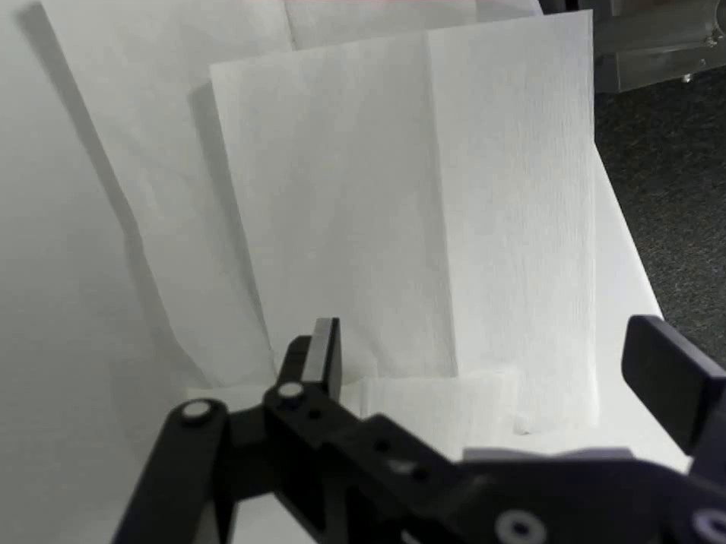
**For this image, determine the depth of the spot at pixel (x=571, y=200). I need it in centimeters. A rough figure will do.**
approx. 23 centimeters

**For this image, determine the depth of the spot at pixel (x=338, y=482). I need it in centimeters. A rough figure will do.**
approx. 9 centimeters

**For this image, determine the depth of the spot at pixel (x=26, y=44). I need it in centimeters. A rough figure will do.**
approx. 20 centimeters

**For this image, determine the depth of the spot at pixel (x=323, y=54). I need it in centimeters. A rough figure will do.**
approx. 20 centimeters

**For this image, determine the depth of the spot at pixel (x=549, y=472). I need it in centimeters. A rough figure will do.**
approx. 8 centimeters

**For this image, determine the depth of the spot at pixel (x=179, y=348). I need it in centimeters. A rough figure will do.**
approx. 25 centimeters

